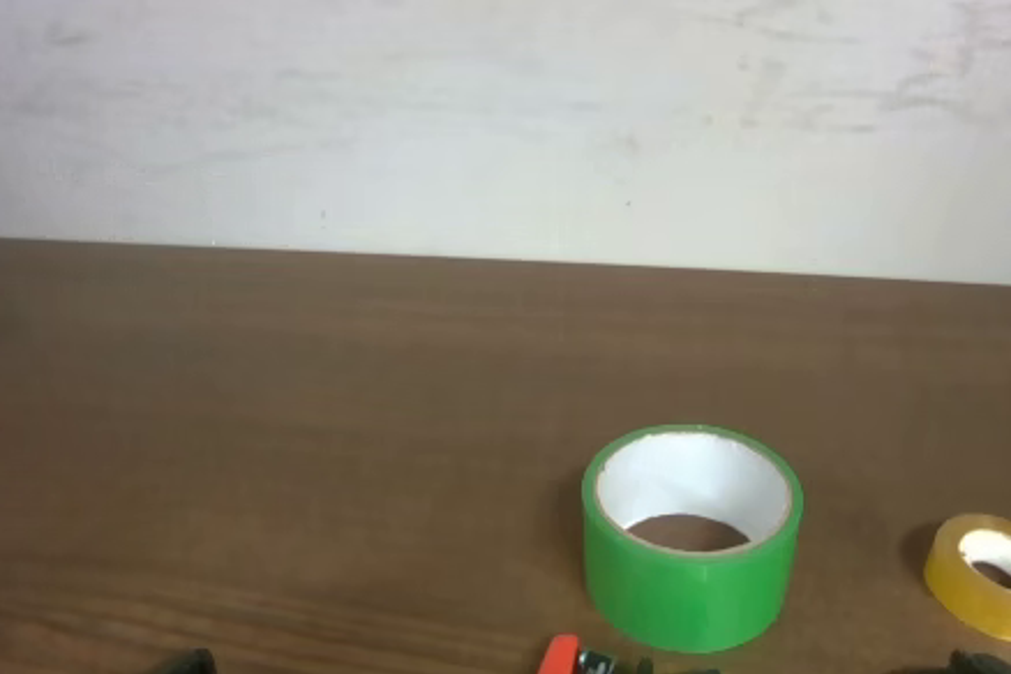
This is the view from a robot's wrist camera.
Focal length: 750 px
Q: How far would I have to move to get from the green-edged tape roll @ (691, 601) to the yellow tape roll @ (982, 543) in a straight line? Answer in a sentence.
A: The green-edged tape roll @ (691, 601) and the yellow tape roll @ (982, 543) sit about 141 mm from each other.
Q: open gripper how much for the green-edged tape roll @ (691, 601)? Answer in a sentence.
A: The green-edged tape roll @ (691, 601) is approximately 80 mm in width.
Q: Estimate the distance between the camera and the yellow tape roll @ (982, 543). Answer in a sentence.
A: In camera coordinates, the yellow tape roll @ (982, 543) has a depth of 324 mm.
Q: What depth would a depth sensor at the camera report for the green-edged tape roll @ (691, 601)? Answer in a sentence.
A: The z-distance from the camera to the green-edged tape roll @ (691, 601) is 280 mm.
